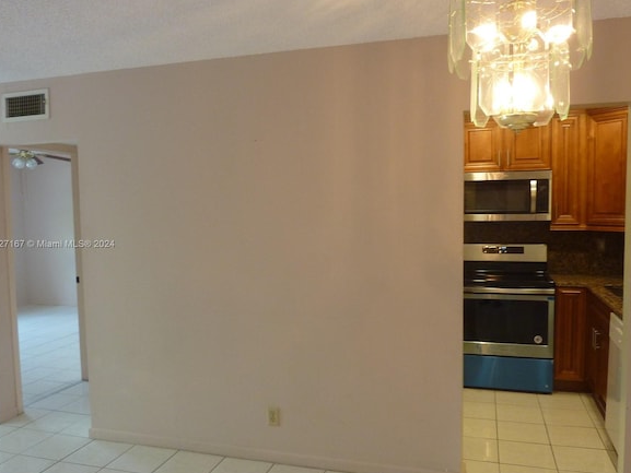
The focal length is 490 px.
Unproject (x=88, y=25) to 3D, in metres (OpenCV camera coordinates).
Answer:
(-1.05, -0.98, 2.33)

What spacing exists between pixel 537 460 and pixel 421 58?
2374mm

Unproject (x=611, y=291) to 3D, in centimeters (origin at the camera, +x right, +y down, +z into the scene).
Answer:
(210, 39, 345)

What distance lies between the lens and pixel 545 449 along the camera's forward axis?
9.76 feet

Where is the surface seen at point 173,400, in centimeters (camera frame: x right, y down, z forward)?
(-89, 103, 309)

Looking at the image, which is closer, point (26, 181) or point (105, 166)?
point (105, 166)

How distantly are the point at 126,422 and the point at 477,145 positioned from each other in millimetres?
3314

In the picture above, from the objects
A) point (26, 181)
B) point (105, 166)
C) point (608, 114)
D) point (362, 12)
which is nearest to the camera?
point (362, 12)

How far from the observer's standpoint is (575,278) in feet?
13.2

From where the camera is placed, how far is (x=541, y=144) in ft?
12.9

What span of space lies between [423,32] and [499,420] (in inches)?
102

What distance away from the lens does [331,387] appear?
277cm

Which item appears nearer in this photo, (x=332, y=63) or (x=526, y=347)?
(x=332, y=63)

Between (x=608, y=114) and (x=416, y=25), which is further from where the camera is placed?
(x=608, y=114)

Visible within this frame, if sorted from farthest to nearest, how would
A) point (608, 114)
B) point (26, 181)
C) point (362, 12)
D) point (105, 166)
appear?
point (26, 181), point (608, 114), point (105, 166), point (362, 12)

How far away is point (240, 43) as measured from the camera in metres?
2.61

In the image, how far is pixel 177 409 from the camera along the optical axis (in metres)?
3.09

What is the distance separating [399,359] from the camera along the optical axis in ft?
8.72

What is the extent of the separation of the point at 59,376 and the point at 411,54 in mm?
4104

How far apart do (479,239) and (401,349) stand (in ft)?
6.98

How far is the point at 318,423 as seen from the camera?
2.81 m

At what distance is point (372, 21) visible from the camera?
2.29 metres

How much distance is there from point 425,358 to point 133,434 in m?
1.95
